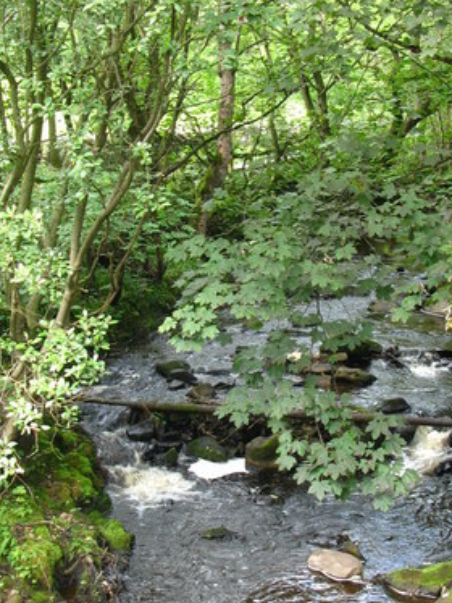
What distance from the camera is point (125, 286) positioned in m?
15.0

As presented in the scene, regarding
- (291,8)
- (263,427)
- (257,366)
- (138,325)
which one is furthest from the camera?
(138,325)

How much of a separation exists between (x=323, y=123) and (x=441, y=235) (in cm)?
326

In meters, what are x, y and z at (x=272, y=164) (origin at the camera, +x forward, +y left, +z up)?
(8.98, -0.51, 1.51)

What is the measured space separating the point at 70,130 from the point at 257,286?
2.44 meters

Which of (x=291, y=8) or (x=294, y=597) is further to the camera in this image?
(x=294, y=597)

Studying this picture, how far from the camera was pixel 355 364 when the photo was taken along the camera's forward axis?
521 inches

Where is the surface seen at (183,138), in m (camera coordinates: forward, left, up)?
(13.18, 0.69, 2.63)

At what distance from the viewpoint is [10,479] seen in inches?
354

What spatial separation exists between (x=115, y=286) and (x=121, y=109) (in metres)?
2.60

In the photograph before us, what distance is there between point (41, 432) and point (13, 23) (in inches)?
180

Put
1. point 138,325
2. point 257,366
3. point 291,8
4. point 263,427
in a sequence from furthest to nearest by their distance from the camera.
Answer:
1. point 138,325
2. point 263,427
3. point 257,366
4. point 291,8

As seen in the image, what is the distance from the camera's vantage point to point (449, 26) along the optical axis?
6711 mm

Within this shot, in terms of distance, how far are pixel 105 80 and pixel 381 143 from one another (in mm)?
2776

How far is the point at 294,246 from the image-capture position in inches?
289

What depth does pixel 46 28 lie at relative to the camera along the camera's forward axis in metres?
8.04

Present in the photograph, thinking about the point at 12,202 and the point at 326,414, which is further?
the point at 12,202

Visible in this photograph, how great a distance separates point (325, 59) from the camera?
7416mm

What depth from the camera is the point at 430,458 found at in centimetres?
1036

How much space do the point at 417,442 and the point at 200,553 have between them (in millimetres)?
3481

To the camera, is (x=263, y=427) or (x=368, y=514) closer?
(x=368, y=514)

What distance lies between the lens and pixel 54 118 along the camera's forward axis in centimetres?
816

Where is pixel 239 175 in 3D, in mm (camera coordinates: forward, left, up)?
(12170, -206, 1880)
